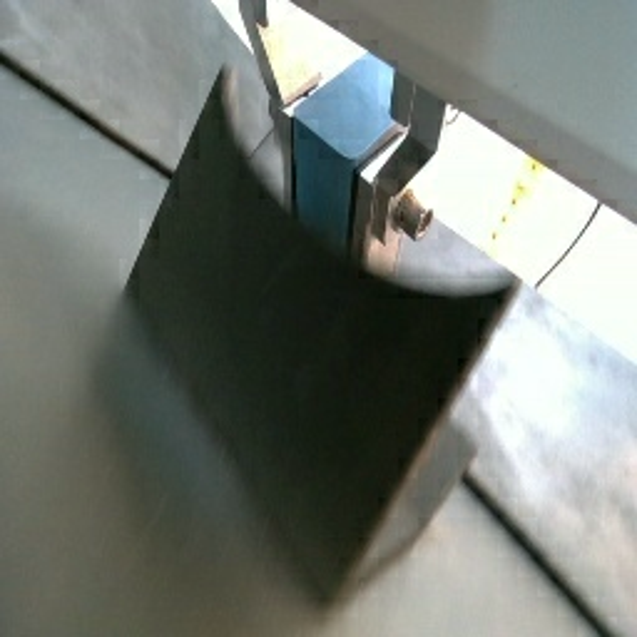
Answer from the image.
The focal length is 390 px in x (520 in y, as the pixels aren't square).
When the block at pixel (x=329, y=170) and the spot at (x=162, y=578) are compared by distance to the camera, the closer is the spot at (x=162, y=578).
The depth of the spot at (x=108, y=369) is 109 millimeters.
The distance from the camera to the spot at (x=344, y=391) comes out to 102 millimeters.
In this image, the depth of the spot at (x=123, y=302) is roughly 145 millimeters.
The spot at (x=302, y=48) sits 124 millimeters from the camera.
distance from the block at pixel (x=329, y=170) to the spot at (x=162, y=578) is roughly 91 millimeters
The camera is separated from the spot at (x=217, y=182) by 138 millimeters.
The picture puts the spot at (x=83, y=441) at a depth of 84 millimeters.
